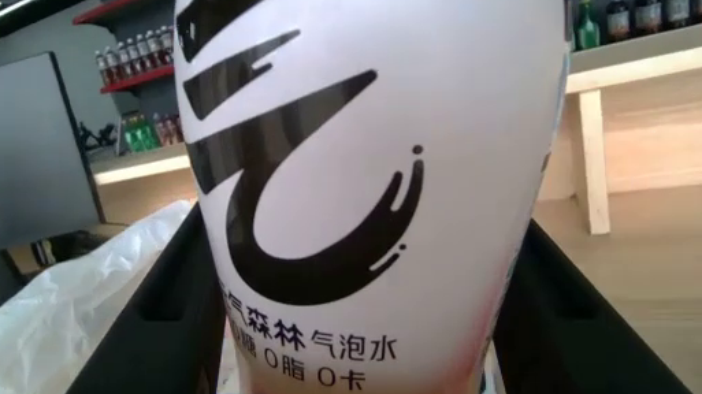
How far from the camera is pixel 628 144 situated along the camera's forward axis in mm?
563

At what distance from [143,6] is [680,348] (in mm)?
2299

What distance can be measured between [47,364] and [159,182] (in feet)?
1.58

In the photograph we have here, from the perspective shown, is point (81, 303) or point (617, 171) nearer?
point (81, 303)

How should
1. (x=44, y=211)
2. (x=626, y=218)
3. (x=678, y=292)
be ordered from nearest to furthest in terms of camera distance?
(x=678, y=292), (x=626, y=218), (x=44, y=211)

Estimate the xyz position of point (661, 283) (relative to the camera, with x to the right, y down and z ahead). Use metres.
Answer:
(0.281, 0.079, 0.421)

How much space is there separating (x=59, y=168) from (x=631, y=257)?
825 millimetres

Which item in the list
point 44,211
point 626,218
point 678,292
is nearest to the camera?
point 678,292

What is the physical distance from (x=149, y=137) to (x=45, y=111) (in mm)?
1605

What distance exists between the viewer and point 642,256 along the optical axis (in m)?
0.47

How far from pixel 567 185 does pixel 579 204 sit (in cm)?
4.4

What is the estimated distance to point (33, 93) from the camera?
2.343 feet

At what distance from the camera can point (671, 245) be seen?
470 millimetres

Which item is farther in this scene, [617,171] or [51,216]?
[51,216]

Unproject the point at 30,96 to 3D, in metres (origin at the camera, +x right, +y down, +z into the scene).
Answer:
(-0.540, -0.170, 0.715)

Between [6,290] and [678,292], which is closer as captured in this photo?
[678,292]

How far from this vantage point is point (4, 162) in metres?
0.74

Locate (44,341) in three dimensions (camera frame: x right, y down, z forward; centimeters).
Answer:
(-29.4, 13.9, 40.3)

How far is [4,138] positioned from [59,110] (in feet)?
0.41

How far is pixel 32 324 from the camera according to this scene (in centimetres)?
39.1

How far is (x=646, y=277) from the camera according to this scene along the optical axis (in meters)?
0.43

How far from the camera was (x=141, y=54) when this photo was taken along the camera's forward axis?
2092 mm

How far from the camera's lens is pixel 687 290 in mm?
406
